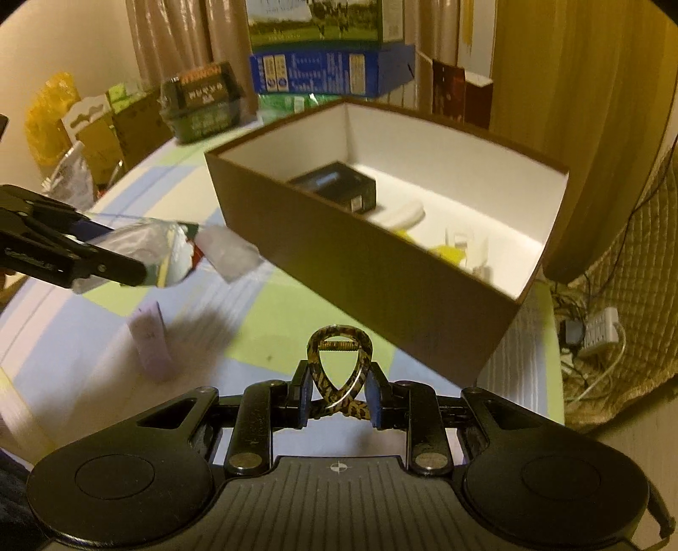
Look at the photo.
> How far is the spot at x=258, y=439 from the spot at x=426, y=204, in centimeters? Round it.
around 40 centimeters
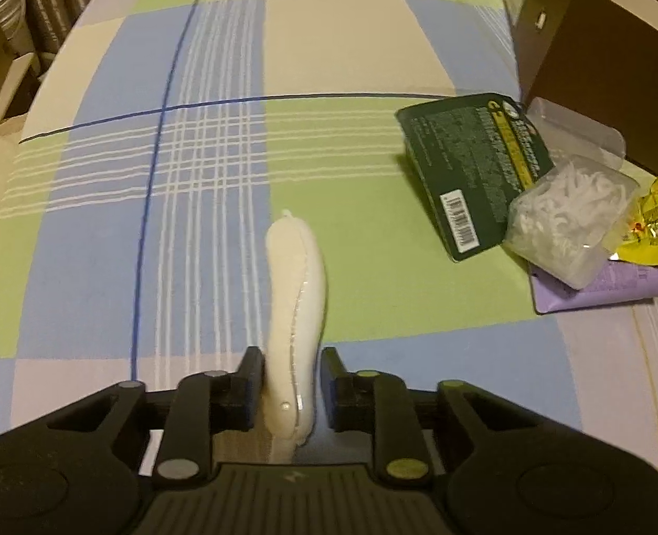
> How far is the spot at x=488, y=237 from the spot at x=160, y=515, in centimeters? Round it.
around 20 centimeters
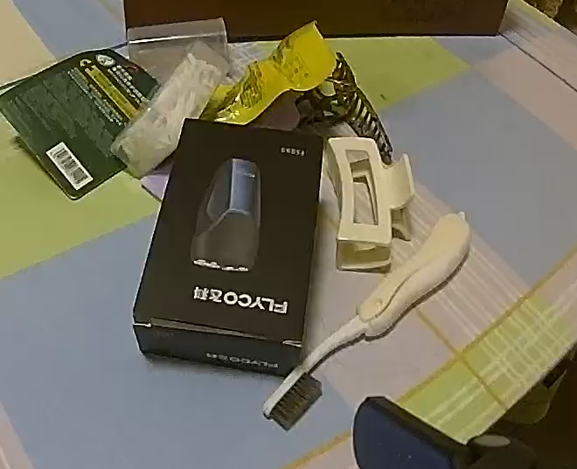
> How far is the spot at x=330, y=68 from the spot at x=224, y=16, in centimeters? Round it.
around 15 centimeters
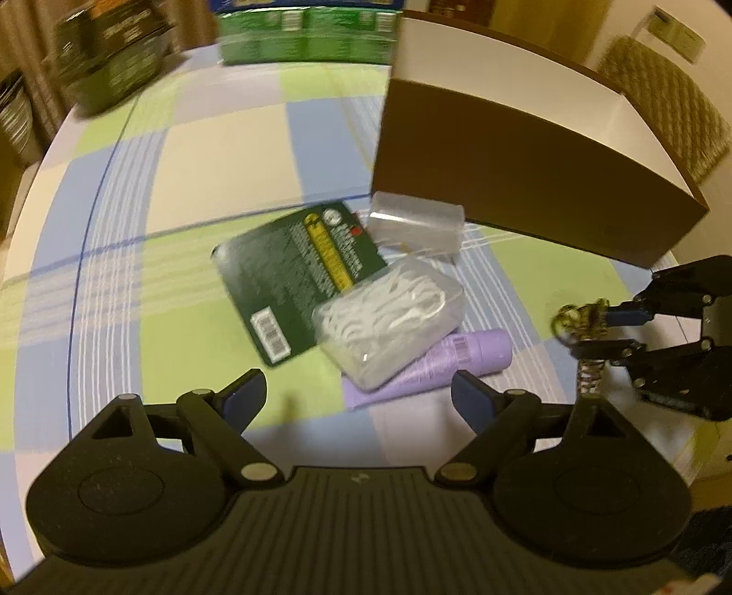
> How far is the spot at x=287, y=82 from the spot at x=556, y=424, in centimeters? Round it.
around 46 centimeters
